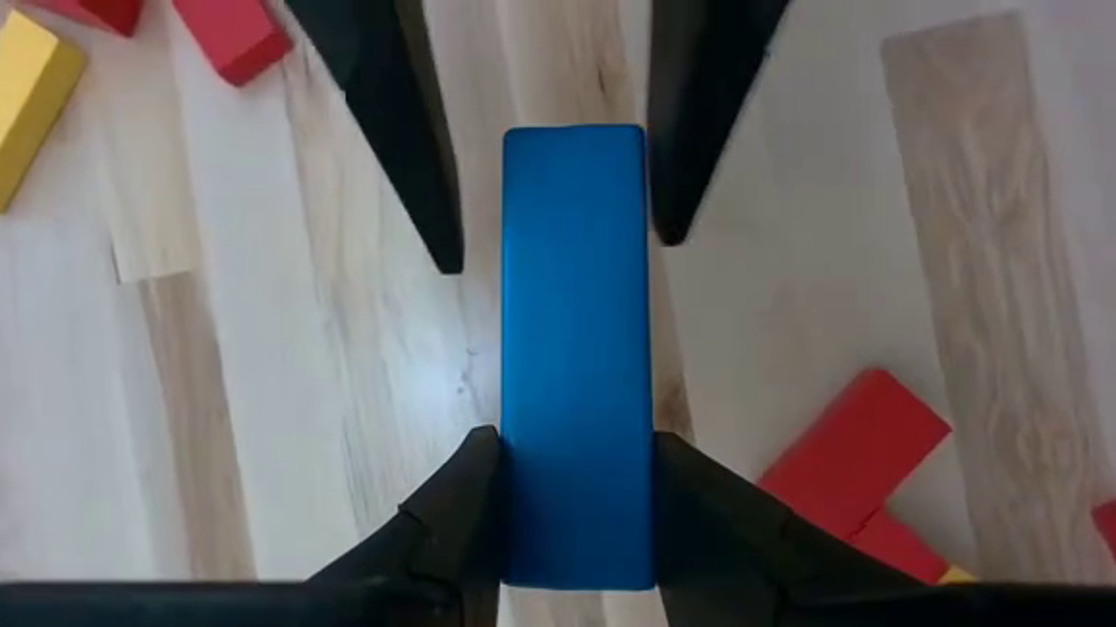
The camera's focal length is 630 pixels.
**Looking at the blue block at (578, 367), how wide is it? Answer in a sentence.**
I'd put it at 2.3 centimetres.

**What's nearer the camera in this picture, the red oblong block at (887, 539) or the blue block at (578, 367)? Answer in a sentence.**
The blue block is the nearer one.

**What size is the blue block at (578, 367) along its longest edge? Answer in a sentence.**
It measures roughly 7.4 centimetres.

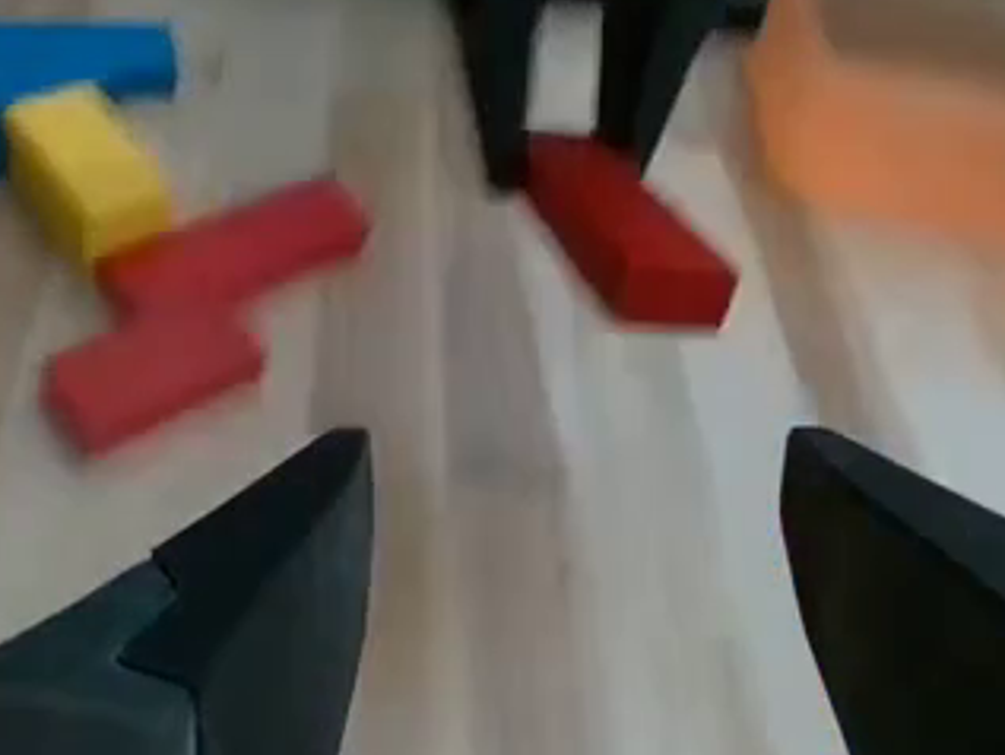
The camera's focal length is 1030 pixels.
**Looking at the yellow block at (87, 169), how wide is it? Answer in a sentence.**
I'd put it at 4.3 centimetres.

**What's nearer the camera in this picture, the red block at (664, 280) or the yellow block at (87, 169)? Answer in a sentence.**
The red block is the nearer one.

